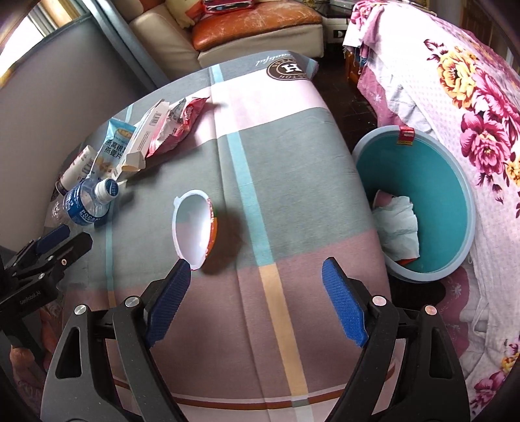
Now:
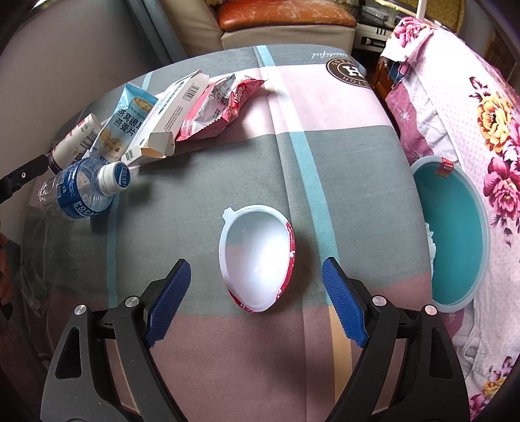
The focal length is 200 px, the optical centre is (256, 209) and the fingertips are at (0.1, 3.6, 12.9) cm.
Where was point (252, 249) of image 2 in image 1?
[195, 225]
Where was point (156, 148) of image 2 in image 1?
[132, 164]
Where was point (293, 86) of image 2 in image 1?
[235, 96]
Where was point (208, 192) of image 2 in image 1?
[171, 190]
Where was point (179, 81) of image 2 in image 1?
[148, 111]
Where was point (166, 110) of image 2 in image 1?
[138, 135]
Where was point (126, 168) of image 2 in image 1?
[115, 182]
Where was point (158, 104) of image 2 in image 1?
[135, 131]
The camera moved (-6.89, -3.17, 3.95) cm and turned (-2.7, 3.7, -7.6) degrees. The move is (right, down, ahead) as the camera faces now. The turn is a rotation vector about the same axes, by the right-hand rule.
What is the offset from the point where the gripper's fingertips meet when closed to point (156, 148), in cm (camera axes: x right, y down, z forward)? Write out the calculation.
In image 1: (132, 164)
Lens distortion: too large to triangulate
Depth ≈ 15.5 cm
Right of the camera ≈ -8.8 cm
Down from the camera ≈ -5.4 cm
Offset = (right, down, depth) - fingertips = (-8.8, -5.4, 15.5) - (0.1, 3.6, 12.9) = (-8.9, -9.0, 2.6) cm
If I closed now, would that point be between the fingertips? no
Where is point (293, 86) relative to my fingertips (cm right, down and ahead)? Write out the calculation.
In image 1: (235, 96)
Lens distortion: too large to triangulate
Depth ≈ 20.6 cm
Right of the camera ≈ 4.5 cm
Down from the camera ≈ -14.8 cm
Offset = (right, down, depth) - fingertips = (4.5, -14.8, 20.6) - (0.1, 3.6, 12.9) = (4.4, -18.4, 7.7) cm
If I closed now, would that point be between the fingertips? no
